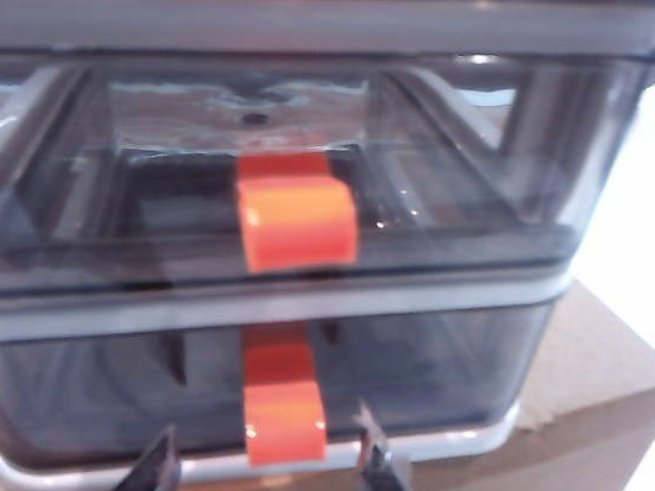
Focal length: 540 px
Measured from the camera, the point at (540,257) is 11.3 cm away.
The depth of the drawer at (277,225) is 8.0 cm.
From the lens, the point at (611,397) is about 16.1 cm away.
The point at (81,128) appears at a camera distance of 8.2 cm.
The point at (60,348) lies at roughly 10.6 cm from the camera.
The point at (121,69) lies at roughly 7.7 cm from the camera.
